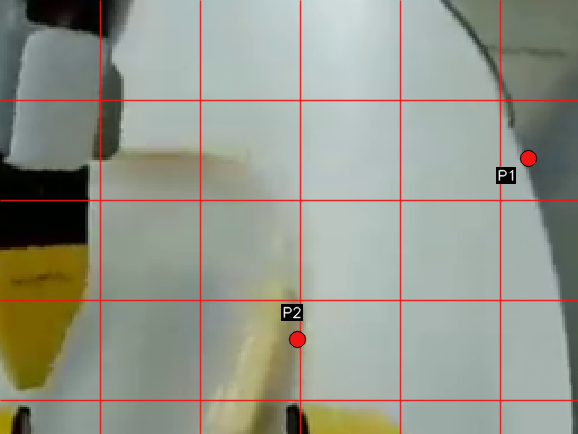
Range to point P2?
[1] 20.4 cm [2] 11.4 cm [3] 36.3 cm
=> [1] 20.4 cm
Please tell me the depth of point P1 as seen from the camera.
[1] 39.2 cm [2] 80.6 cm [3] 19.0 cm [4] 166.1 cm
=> [4] 166.1 cm
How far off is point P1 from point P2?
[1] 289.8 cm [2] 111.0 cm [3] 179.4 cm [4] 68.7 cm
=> [3] 179.4 cm
